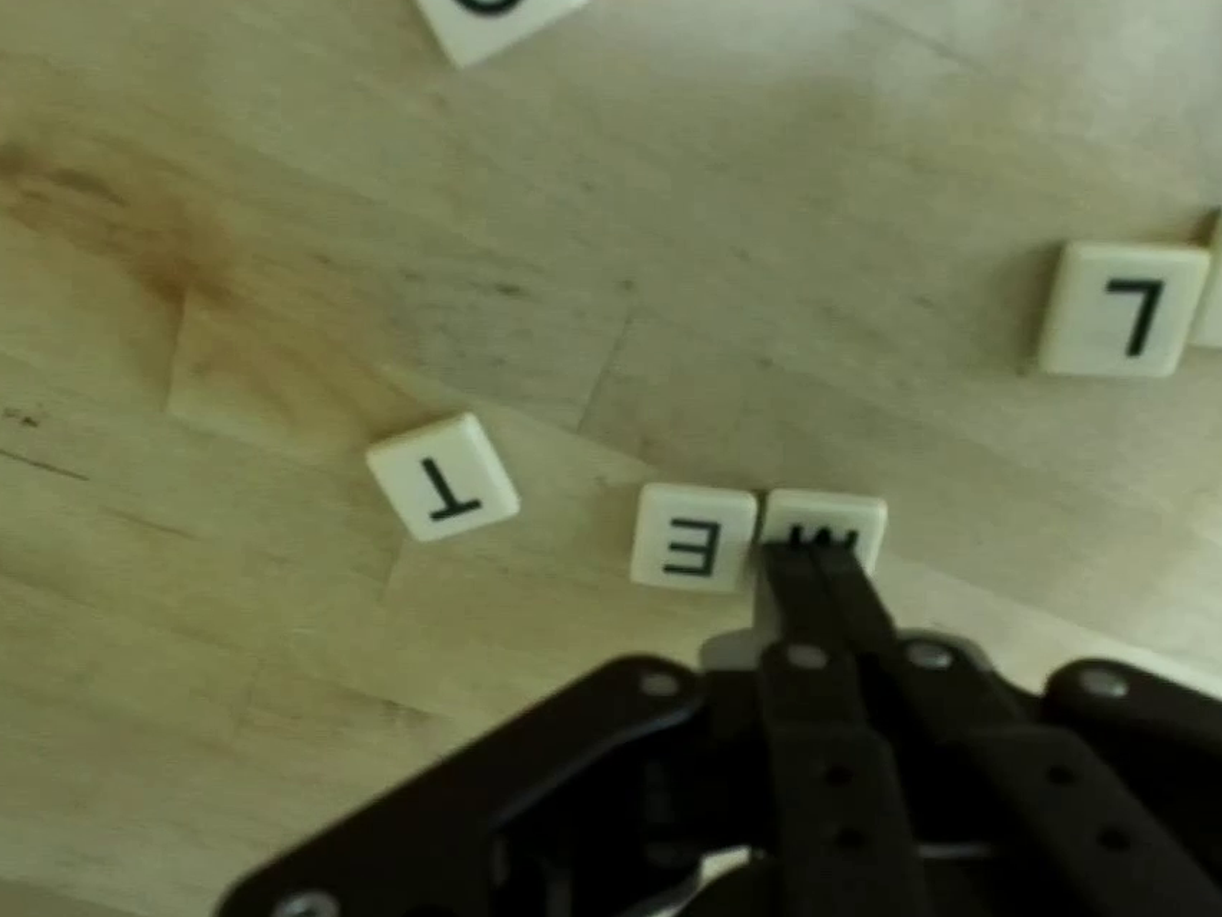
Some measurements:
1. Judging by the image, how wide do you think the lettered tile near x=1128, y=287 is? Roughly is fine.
approx. 2 centimeters
